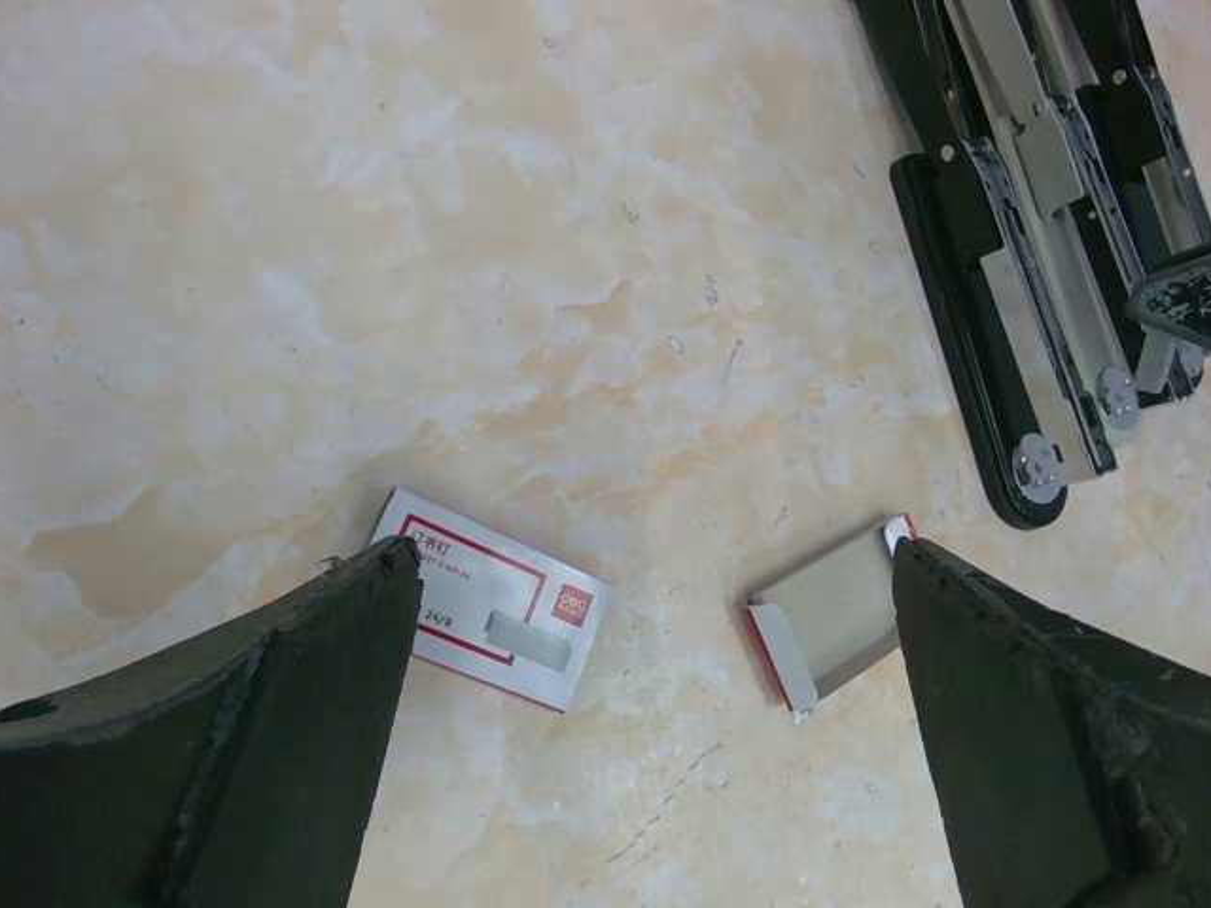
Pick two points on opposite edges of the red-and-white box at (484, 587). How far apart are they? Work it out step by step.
True size: about 3.7 cm
Endpoints: (449, 666), (507, 538)
Apparent size = sqrt((507 - 449)^2 + (666 - 538)^2) = 141 px
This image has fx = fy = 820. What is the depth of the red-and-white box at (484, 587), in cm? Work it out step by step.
Depth = focal length * true size / apparent size = 820 * 3.7 / 141 = 21.5 cm
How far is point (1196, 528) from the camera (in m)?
0.38
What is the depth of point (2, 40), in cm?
20.4
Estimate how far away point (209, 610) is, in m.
0.20
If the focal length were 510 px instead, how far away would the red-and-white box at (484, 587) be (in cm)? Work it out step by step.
Depth = focal length * true size / apparent size = 510 * 3.7 / 141 = 13.4 cm
